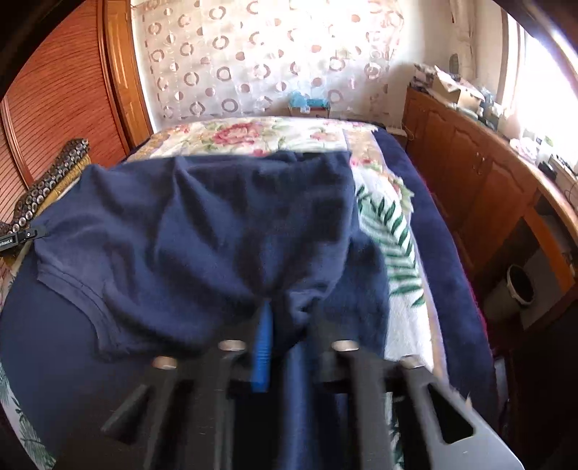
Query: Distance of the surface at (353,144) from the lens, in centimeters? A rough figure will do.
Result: 96 cm.
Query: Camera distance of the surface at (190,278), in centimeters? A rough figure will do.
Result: 15 cm.
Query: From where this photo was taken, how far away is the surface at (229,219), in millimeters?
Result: 176 mm.
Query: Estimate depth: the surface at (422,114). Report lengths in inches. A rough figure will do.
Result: 49 in.
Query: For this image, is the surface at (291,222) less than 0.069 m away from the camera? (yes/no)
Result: No.
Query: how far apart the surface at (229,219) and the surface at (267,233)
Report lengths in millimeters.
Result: 37 mm.
